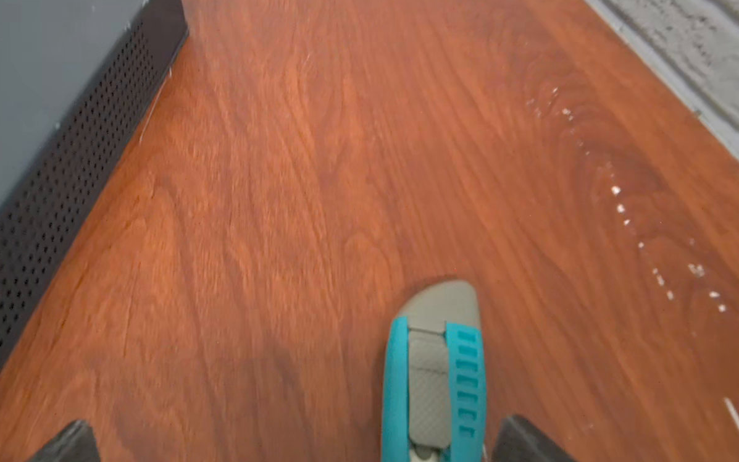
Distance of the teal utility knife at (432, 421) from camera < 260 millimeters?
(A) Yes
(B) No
A

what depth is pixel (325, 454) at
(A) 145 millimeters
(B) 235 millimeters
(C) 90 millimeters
A

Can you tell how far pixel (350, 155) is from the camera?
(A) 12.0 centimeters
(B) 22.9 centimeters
B

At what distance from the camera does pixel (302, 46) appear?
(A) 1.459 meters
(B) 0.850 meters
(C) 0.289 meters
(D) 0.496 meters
C

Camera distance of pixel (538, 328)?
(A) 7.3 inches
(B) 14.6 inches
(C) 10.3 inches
A

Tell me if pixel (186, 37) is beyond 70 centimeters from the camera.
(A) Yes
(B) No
B

